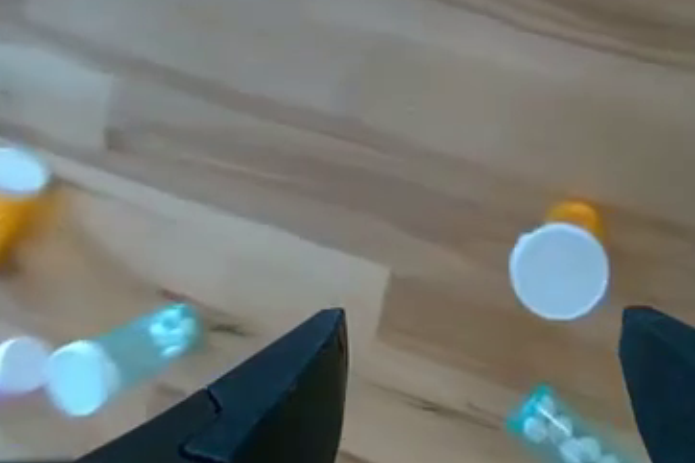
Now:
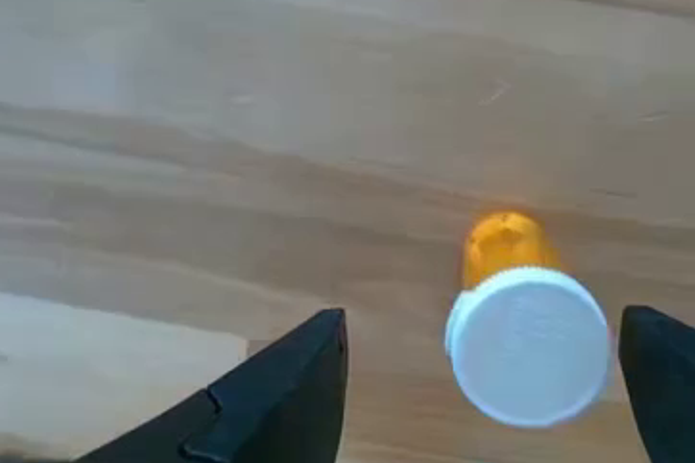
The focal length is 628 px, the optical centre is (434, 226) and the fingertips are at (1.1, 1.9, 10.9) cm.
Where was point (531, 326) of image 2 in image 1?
[560, 250]
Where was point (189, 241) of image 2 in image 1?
[368, 198]
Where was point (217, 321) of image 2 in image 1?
[375, 254]
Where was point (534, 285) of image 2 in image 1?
[566, 231]
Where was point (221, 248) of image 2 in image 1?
[386, 206]
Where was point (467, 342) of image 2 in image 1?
[521, 262]
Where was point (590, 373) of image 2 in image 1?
[597, 283]
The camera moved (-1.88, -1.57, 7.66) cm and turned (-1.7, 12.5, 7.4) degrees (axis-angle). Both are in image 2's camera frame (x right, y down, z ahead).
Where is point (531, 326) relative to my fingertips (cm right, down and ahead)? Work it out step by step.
Same point in image 1: (560, 250)
Lens distortion: small
Without the rotation = (560, 250) rotated by (1.7, -12.5, -7.4) degrees = (422, 224)
Shift in x = 422 - 531 = -109 px
Pixels from centre = 422 - 434 = -12 px
Depth = (focal length * move right - pixels from centre * move ahead) / shift = (628 * (-1.88) - (-12) * 7.66) / (-109) = (-1180.64 - (-91.92)) / (-109) = -1088.72 / (-109) = 10.0 cm
Right of the camera = (x - centre x) * depth / focal length = (531 - 434) * 10.0 / 628 = 1.5 cm
Down from the camera = (y - centre y) * depth / focal length = (326 - 226) * 10.0 / 628 = 1.6 cm
Offset = (right, down, depth) - fingertips = (1.5, 1.6, 10.0) - (1.1, 1.9, 10.9) = (0.4, -0.3, -0.9) cm
Is that point where the fingertips would close? yes
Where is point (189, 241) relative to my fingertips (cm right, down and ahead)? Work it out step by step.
Same point in image 1: (368, 198)
Lens distortion: small
Without the rotation = (368, 198) rotated by (1.7, -12.5, -7.4) degrees = (219, 196)
Shift in y = 196 - 241 = -45 px
Pixels from centre = 196 - 226 = -30 px
Depth = (focal length * move down - pixels from centre * move ahead) / shift = (628 * (-1.57) - (-30) * 7.66) / (-45) = (-985.96 - (-229.8)) / (-45) = -756.16 / (-45) = 16.8 cm
Right of the camera = (x - centre x) * depth / focal length = (189 - 434) * 16.8 / 628 = -6.6 cm
Down from the camera = (y - centre y) * depth / focal length = (241 - 226) * 16.8 / 628 = 0.4 cm
Offset = (right, down, depth) - fingertips = (-6.6, 0.4, 16.8) - (1.1, 1.9, 10.9) = (-7.7, -1.5, 5.9) cm
Is that point where the fingertips would close? no
